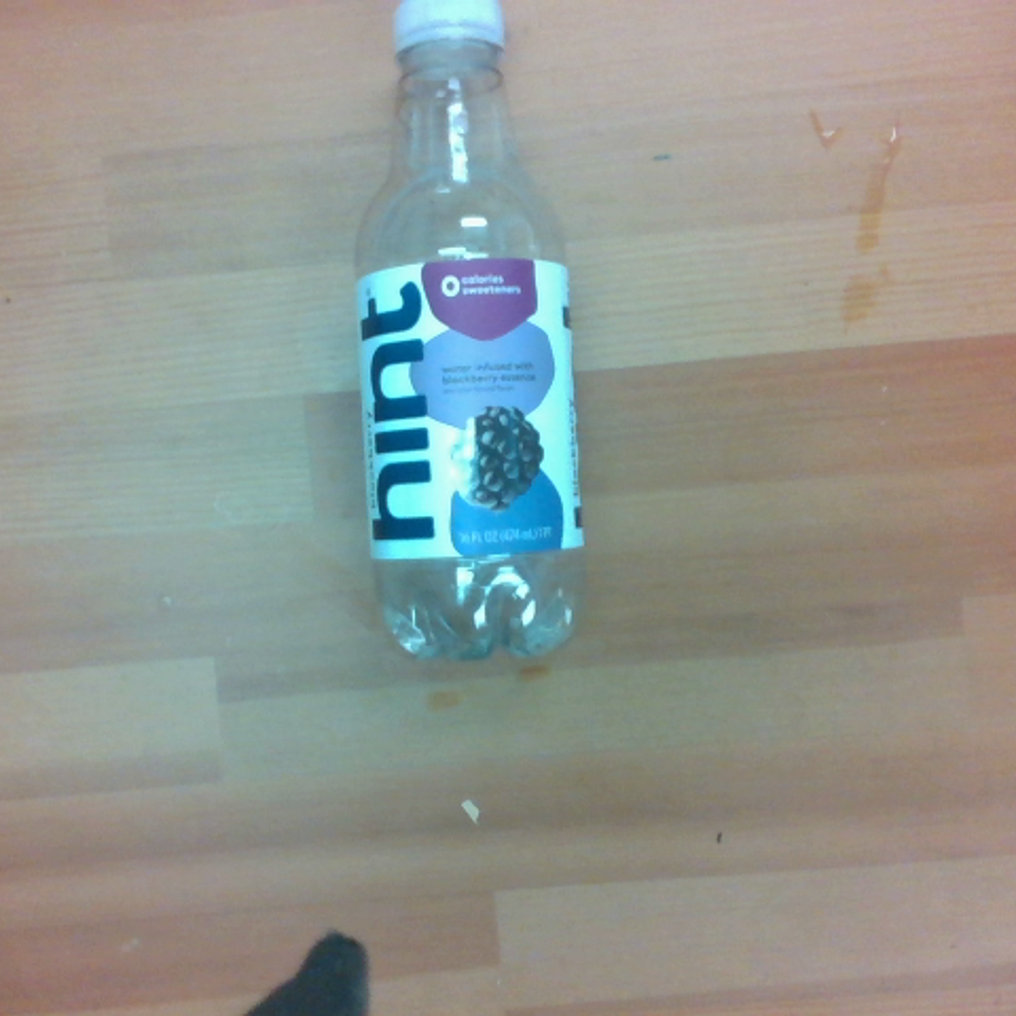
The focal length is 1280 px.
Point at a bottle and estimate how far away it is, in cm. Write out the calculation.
Location: (462, 291)
Opposite edges: (359, 334), (569, 322)
Size in pixels = √((569 − 359)² + (334 − 322)²) = 210 px
Actual size ≈ 6.0 cm
Distance from the camera = focal length × actual size ÷ size in pixels = 1280 × 6.0 ÷ 210 = 36.6 cm
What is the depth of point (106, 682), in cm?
40.3
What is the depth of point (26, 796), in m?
0.40
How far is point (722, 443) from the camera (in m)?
0.40
